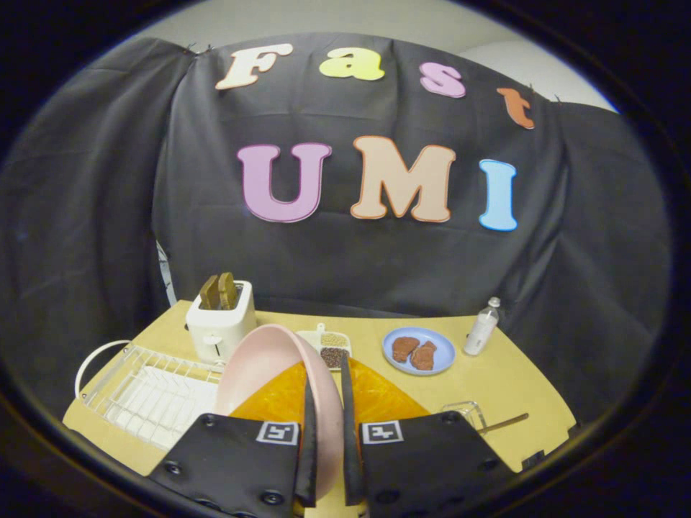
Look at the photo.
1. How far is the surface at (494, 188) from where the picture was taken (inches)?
28.1 in.
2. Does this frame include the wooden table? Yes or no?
Yes.
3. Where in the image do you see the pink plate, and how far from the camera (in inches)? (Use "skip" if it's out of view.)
(270, 367), 7.1 in
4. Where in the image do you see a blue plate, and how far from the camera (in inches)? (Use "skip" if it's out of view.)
(419, 351), 21.7 in
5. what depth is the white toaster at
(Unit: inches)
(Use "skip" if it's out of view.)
14.8 in.
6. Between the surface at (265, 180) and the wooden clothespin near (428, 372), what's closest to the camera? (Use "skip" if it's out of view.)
skip
